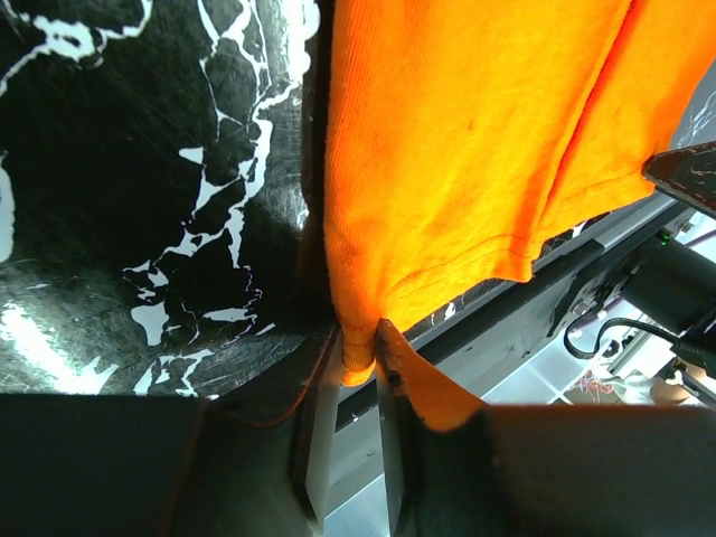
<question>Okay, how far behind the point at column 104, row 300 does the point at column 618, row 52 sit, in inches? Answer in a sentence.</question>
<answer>Relative to the camera, the point at column 618, row 52 is deeper than the point at column 104, row 300 by 2.3 inches.</answer>
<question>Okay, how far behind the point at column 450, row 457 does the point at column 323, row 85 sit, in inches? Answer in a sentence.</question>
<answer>Relative to the camera, the point at column 323, row 85 is deeper than the point at column 450, row 457 by 1.7 inches.</answer>
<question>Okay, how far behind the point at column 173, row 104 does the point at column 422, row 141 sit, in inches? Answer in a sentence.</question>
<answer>Relative to the camera, the point at column 422, row 141 is deeper than the point at column 173, row 104 by 1.6 inches.</answer>
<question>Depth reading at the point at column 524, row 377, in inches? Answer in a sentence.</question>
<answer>Measured from the camera, the point at column 524, row 377 is 17.1 inches away.</answer>
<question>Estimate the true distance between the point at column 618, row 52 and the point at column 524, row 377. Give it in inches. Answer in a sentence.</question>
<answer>The point at column 524, row 377 lies at a distance from the point at column 618, row 52 of about 13.6 inches.</answer>
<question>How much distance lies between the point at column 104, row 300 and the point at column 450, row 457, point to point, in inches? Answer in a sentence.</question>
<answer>The direct distance between the point at column 104, row 300 and the point at column 450, row 457 works out to 3.0 inches.</answer>
